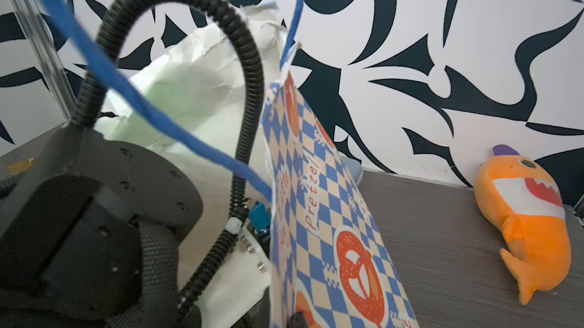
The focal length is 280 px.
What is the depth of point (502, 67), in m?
0.461
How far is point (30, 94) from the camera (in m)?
0.678
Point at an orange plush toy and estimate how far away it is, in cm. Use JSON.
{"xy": [520, 204], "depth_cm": 40.5}
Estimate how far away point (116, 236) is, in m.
0.115
